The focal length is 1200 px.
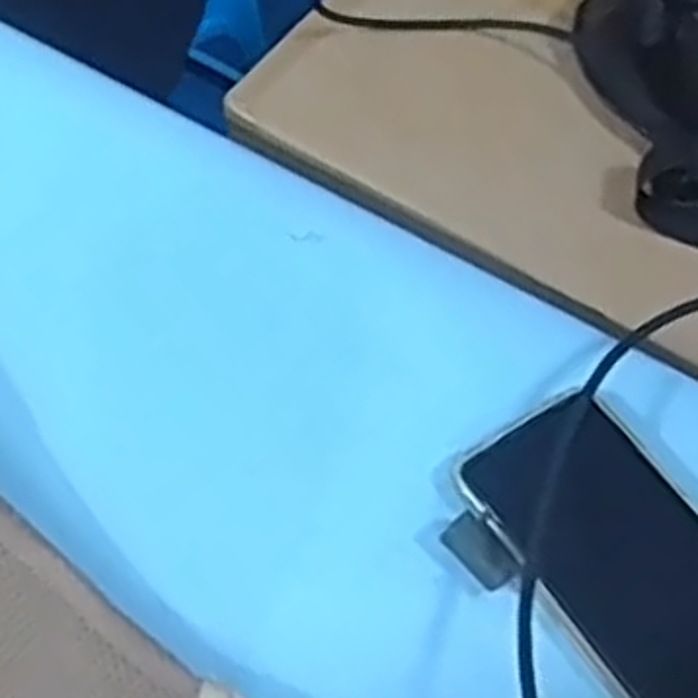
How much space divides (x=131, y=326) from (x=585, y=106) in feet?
1.01

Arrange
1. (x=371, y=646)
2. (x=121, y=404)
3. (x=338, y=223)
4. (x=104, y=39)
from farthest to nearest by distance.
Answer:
(x=104, y=39) → (x=338, y=223) → (x=121, y=404) → (x=371, y=646)

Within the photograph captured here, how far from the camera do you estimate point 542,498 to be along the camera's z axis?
52.7 centimetres

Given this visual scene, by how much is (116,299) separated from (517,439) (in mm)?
206

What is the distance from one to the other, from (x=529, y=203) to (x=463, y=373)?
0.462ft

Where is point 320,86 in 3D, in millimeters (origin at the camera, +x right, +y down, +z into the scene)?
(-16, -152, 684)

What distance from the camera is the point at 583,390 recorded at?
0.54 m

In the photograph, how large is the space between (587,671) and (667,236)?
0.856 feet

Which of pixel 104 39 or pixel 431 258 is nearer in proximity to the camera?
pixel 431 258

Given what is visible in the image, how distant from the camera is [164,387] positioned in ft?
1.85

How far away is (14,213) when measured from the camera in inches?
23.95

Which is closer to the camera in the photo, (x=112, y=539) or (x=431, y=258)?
(x=112, y=539)

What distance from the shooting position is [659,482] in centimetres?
52.8

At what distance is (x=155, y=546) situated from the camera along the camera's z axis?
20.63 inches

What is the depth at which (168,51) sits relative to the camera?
0.96 metres

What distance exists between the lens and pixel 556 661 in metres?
0.50

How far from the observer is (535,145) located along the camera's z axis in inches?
27.25

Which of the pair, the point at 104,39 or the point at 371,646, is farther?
the point at 104,39

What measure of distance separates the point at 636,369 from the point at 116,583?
258 mm

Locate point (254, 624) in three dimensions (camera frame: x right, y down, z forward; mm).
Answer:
(-40, 114, 507)

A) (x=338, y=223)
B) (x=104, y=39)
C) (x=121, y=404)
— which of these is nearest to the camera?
(x=121, y=404)

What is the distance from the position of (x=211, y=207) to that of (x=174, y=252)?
1.37 inches

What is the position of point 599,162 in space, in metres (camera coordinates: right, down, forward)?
(0.144, -0.107, 0.685)
